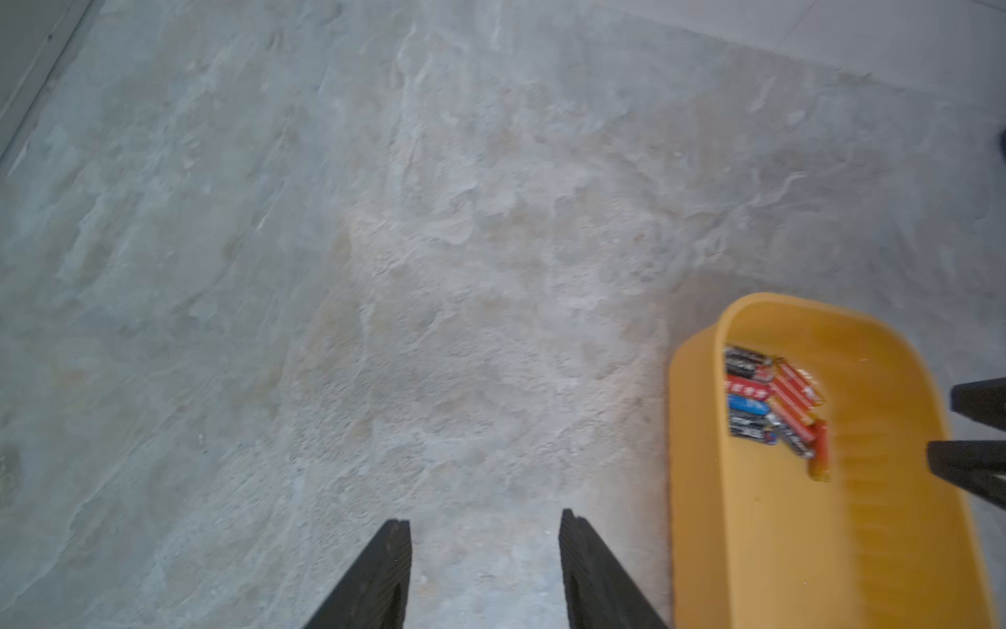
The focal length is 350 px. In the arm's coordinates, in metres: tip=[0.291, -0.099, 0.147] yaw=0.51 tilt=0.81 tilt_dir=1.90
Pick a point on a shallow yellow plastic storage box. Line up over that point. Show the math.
Shallow yellow plastic storage box: pixel (854, 551)
Where the gripper would land: (451, 483)
Gap right in the image ≈ 0.288 m
Gap up in the image ≈ -0.045 m
Image right, in the arm's axes = (cos(yaw), sin(yaw)) = (cos(0.51), sin(0.51)) = (0.873, 0.488)
Image up, in the arm's axes = (-sin(yaw), cos(yaw)) = (-0.488, 0.873)
Move = gap right × image right + gap up × image up = 0.288 × (0.873, 0.488) + (-0.045) × (-0.488, 0.873) = (0.273, 0.101) m
New position = tip + move = (0.291, -0.099) + (0.273, 0.101) = (0.564, 0.002) m
Distance to move = √(0.273² + 0.101²) = 0.291 m
Lined up already (within 0.02 m)? 0.291 ≥ 0.02, so no
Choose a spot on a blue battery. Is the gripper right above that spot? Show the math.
Blue battery: pixel (739, 402)
Where the gripper would land: (451, 483)
Gap right in the image ≈ 0.213 m
Gap up in the image ≈ 0.051 m
Image right, in the arm's axes = (cos(yaw), sin(yaw)) = (cos(0.51), sin(0.51)) = (0.873, 0.488)
Image up, in the arm's axes = (-sin(yaw), cos(yaw)) = (-0.488, 0.873)
Move = gap right × image right + gap up × image up = 0.213 × (0.873, 0.488) + 0.051 × (-0.488, 0.873) = (0.161, 0.148) m
New position = tip + move = (0.291, -0.099) + (0.161, 0.148) = (0.452, 0.049) m
Distance to move = √(0.161² + 0.148²) = 0.219 m
Lined up (within 0.02 m)? 0.219 ≥ 0.02, so no
